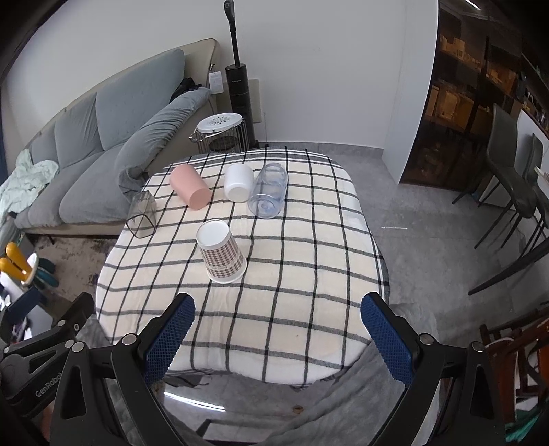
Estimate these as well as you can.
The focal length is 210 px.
distance camera the spot at (289,374)
a: 15.0 centimetres
b: 9.1 centimetres
c: 41.2 centimetres
d: 24.9 centimetres
-> d
distance camera the spot at (412,124)
a: 66.3 centimetres
b: 134.7 centimetres
c: 192.1 centimetres
d: 94.5 centimetres
-> d
distance camera the spot at (236,409)
a: 55.3 centimetres
b: 185.6 centimetres
c: 101.3 centimetres
d: 340.0 centimetres
-> a
